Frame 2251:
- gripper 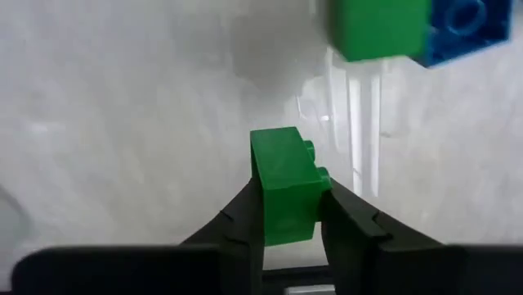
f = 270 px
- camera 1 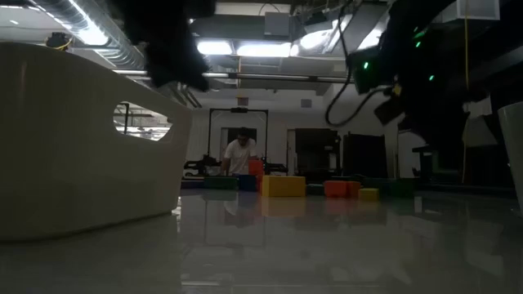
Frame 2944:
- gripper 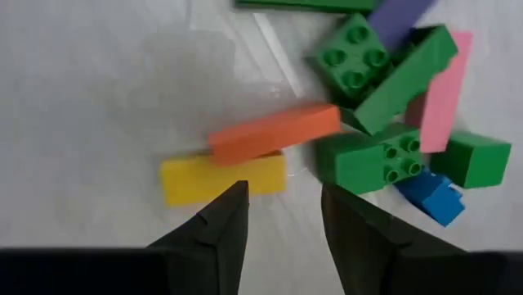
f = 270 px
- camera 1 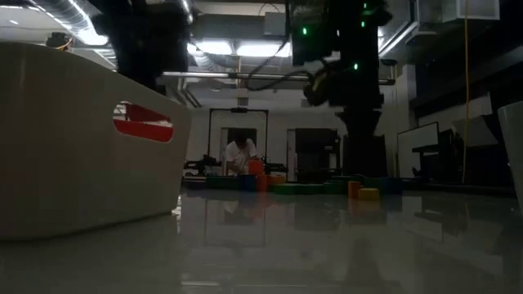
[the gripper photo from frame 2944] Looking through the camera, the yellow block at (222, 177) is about 0.16 m away.
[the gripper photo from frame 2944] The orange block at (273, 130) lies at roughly 0.14 m from the camera.
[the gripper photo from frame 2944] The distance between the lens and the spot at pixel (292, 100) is 0.17 m.
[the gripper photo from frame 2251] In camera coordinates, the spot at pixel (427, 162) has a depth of 0.17 m.
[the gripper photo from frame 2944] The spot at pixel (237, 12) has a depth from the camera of 0.14 m.
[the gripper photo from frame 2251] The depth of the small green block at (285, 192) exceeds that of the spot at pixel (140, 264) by 0.05 m.
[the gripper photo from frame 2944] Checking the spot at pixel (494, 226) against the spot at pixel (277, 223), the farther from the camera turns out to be the spot at pixel (494, 226).
